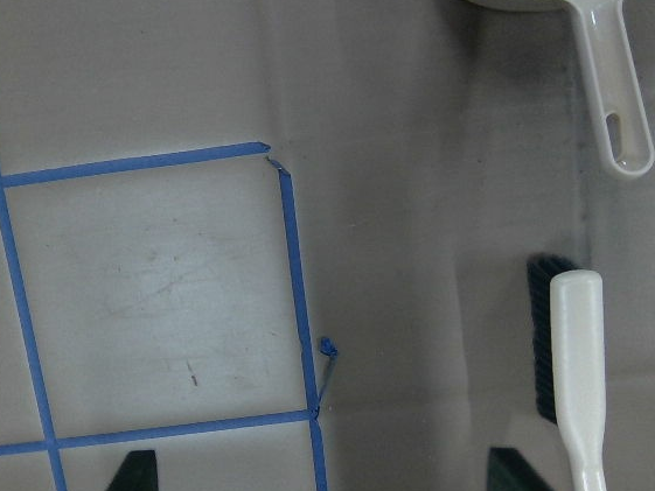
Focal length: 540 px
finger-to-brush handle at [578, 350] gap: 335 millimetres
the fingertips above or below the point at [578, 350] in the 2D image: below
